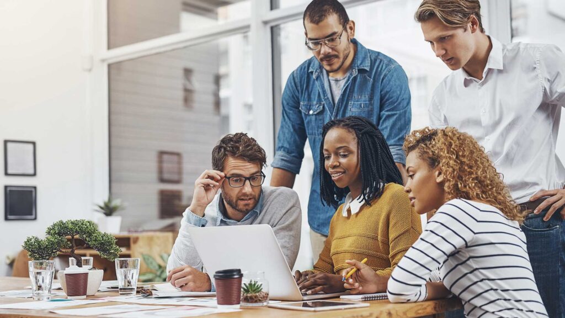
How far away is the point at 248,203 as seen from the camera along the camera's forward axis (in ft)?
7.66

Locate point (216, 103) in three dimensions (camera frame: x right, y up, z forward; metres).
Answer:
(-0.47, 0.39, 4.54)

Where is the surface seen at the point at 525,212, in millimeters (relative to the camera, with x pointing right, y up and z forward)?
(667, -146, 1763)

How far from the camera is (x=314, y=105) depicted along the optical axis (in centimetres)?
298

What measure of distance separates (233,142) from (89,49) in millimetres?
3297

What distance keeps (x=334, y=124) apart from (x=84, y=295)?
988mm

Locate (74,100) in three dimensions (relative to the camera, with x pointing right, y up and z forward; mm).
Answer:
(-1662, 469, 5121)

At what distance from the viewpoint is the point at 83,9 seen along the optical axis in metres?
5.24

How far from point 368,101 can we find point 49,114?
3.03 meters

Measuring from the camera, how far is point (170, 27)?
4.80 m

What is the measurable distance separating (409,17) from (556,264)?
1778mm

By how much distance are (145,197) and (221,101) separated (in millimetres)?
1034

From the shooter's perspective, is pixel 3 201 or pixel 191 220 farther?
pixel 3 201

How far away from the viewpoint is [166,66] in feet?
15.9

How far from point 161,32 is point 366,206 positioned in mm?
3255

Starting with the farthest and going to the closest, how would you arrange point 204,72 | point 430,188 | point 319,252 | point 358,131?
point 204,72 → point 319,252 → point 358,131 → point 430,188

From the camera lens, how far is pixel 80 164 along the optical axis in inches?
203

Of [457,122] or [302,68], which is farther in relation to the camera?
[302,68]

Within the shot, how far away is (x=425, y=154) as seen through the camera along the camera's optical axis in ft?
5.80

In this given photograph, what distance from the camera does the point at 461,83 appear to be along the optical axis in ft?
7.44

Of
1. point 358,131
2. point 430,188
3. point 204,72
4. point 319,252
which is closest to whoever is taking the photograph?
point 430,188

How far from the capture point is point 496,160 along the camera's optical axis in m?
2.15

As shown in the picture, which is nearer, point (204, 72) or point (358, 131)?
point (358, 131)
